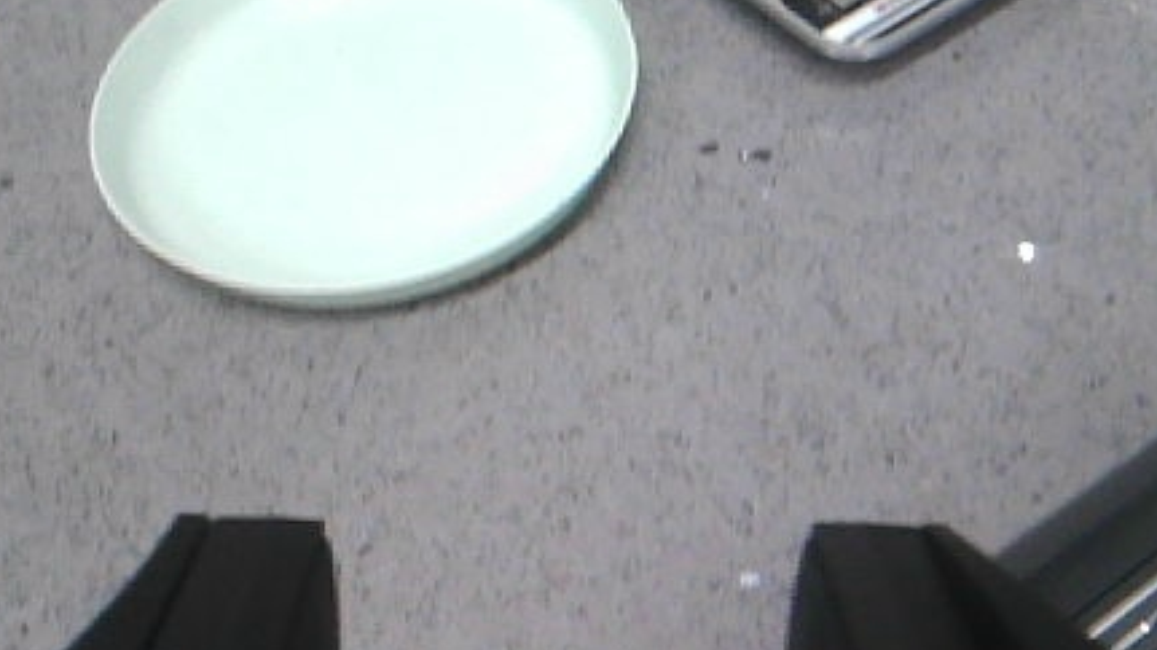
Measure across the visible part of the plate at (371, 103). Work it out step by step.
Actual size ~ 18.0 cm
Edges: (95, 108), (629, 108)
Apparent size = 629 - 95 = 534 px
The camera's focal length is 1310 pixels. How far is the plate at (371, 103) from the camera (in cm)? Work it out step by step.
Distance from the camera = focal length * actual size / apparent size = 1310 * 18.0 / 534 = 44.2 cm
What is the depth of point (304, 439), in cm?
37.8
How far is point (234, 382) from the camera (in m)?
0.392
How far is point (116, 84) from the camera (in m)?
0.452
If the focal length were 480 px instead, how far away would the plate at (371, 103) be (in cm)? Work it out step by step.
Distance from the camera = focal length * actual size / apparent size = 480 * 18.0 / 534 = 16.2 cm
